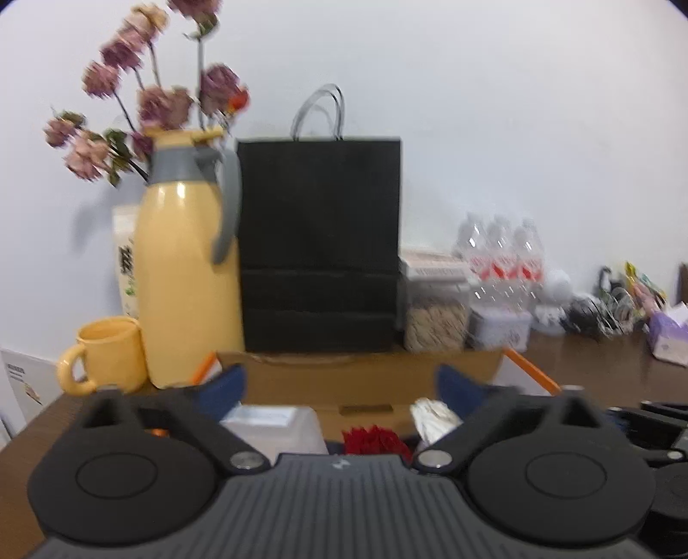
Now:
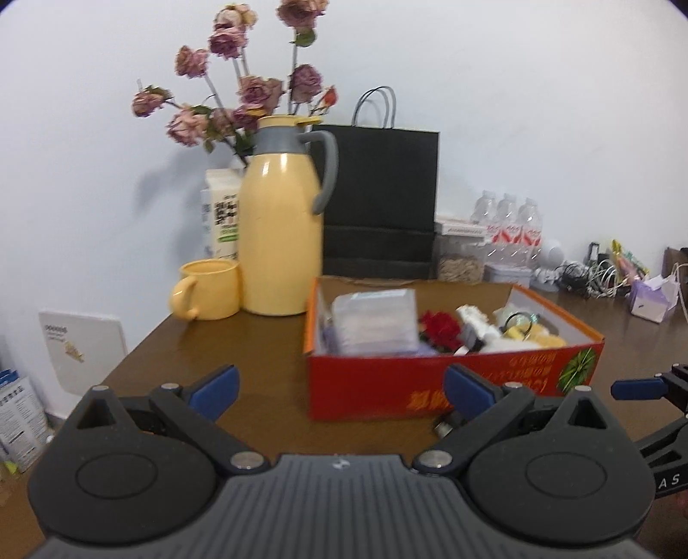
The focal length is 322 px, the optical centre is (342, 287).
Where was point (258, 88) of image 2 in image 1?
[155, 101]
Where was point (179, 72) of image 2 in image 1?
[89, 92]
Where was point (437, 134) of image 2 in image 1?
[398, 143]
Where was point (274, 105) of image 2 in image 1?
[181, 120]
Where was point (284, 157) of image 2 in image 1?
[180, 186]
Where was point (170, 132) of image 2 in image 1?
[67, 165]
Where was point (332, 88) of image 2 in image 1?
[244, 91]
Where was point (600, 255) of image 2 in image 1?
[612, 283]
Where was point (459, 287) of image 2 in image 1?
[422, 361]
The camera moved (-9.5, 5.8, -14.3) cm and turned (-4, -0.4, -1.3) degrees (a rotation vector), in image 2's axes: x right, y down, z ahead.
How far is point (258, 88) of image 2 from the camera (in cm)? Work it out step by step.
Match in image 1: (155, 101)
Lens distortion: too large to triangulate
Depth ≈ 43.6 cm
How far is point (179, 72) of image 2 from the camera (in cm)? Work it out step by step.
Match in image 1: (89, 92)
Lens distortion: too large to triangulate
Depth ≈ 44.0 cm
